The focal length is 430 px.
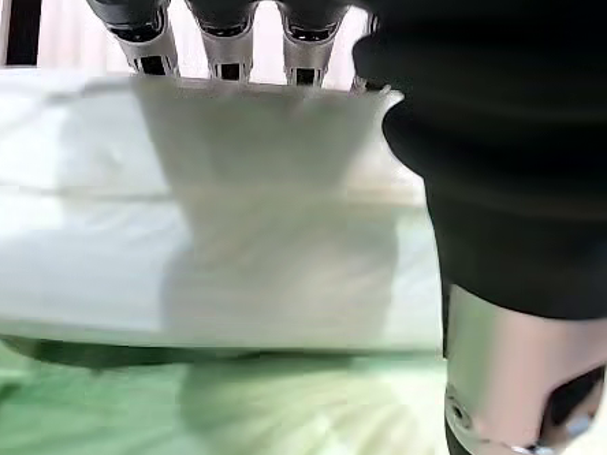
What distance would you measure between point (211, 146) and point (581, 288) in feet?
0.322

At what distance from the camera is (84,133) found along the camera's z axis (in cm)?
12.8

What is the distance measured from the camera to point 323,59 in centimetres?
15.1

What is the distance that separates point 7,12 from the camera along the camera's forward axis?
0.172 metres

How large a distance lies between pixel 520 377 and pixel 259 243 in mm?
71

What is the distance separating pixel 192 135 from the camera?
0.129 meters

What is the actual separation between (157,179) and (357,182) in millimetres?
60

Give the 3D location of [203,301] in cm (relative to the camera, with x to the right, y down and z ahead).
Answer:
(-3.1, 2.3, 12.8)

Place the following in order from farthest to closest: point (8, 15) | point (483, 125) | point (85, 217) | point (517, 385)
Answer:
point (8, 15)
point (85, 217)
point (517, 385)
point (483, 125)

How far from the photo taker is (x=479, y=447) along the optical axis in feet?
0.305

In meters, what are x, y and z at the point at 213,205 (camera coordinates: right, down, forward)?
(-0.027, -0.006, 0.126)

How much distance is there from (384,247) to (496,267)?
57mm

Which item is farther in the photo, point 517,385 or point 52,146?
point 52,146

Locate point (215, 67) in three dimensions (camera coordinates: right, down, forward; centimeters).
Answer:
(-3.2, -5.8, 15.3)

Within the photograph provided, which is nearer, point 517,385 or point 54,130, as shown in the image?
point 517,385

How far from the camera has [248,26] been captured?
132 mm

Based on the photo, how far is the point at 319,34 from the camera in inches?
5.37

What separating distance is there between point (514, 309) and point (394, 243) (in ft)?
0.179

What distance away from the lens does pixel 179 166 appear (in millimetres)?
128

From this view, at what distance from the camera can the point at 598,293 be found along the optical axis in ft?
0.212

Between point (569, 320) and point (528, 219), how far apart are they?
0.063 ft

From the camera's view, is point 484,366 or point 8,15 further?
point 8,15

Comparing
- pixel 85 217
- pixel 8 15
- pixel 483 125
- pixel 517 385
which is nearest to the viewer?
pixel 483 125
